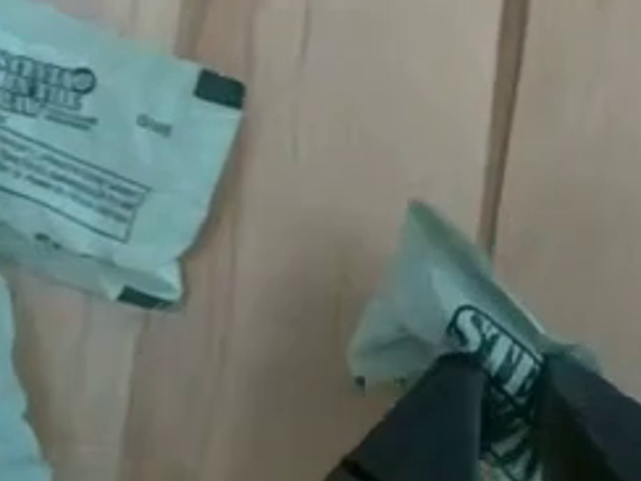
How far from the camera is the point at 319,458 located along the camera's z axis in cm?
11.2

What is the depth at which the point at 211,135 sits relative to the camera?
0.360ft

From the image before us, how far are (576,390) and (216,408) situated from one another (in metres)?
0.05

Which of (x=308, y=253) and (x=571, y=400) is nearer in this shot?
(x=571, y=400)

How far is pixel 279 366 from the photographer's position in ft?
0.37

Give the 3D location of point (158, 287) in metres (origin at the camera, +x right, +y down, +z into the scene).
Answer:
(-0.020, 0.006, 0.111)

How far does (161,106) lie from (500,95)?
0.04 m

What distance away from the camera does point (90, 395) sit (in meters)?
0.11

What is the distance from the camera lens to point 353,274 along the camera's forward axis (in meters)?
0.12

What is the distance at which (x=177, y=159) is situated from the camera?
11.1cm

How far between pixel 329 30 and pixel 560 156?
0.04 metres

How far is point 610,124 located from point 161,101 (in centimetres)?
6.1

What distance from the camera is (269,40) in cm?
11.8

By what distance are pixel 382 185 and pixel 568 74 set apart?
0.03 m

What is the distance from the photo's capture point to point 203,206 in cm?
11.0

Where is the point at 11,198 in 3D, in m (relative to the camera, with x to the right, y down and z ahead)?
(-0.038, -0.005, 0.113)

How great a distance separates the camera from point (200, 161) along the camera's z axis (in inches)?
4.34

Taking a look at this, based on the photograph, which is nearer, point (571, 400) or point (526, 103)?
point (571, 400)

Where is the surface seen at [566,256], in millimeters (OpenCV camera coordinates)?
(34, 2, 115)

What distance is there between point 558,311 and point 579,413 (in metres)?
0.03
